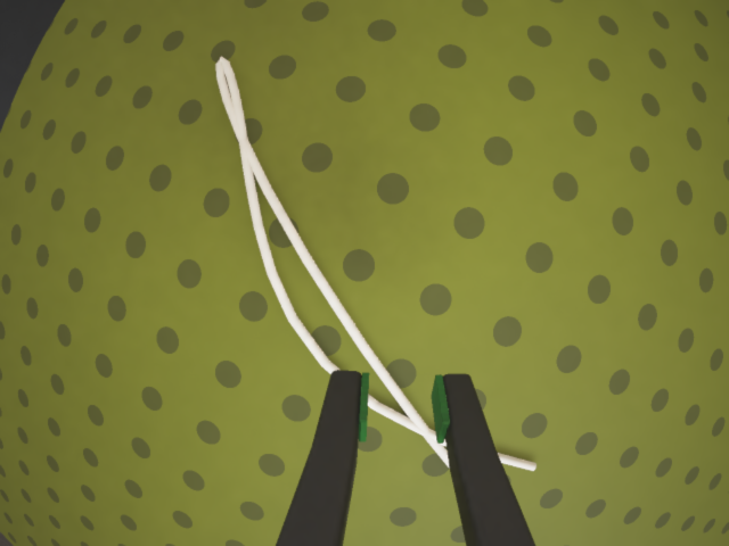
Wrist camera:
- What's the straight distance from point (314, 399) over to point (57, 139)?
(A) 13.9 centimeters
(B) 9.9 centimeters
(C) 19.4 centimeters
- (C)
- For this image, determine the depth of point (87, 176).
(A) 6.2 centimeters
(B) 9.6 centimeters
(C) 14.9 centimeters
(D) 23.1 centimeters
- (C)
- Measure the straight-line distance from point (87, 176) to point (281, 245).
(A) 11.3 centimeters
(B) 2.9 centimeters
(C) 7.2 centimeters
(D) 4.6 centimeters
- (A)
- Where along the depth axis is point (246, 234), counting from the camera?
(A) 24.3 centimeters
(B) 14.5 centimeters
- (B)
